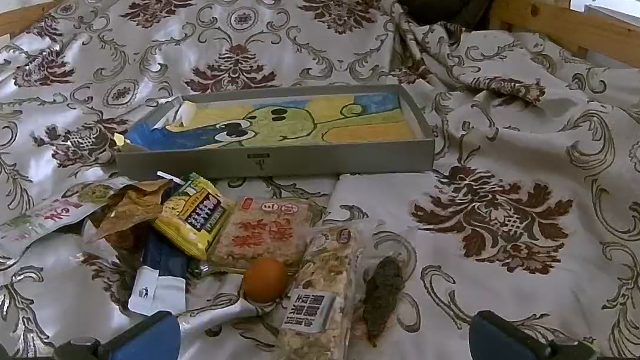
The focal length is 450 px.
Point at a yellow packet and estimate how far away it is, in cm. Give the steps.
Location: (194, 216)
Opposite edges: (171, 196), (217, 234)
Size in pixels = √((217 − 171)² + (234 − 196)²) = 60 px
True size ≈ 5.2 cm
Distance = focal length × true size / size in pixels = 450 × 5.2 / 60 = 39.0 cm
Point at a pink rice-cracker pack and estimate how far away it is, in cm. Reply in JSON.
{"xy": [263, 237], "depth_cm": 36.4}
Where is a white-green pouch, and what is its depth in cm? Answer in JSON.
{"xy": [39, 216], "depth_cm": 34.5}
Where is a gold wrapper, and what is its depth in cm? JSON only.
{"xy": [128, 208], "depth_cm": 33.4}
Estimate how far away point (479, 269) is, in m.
0.34
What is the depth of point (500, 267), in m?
0.34
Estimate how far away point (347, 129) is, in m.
0.59
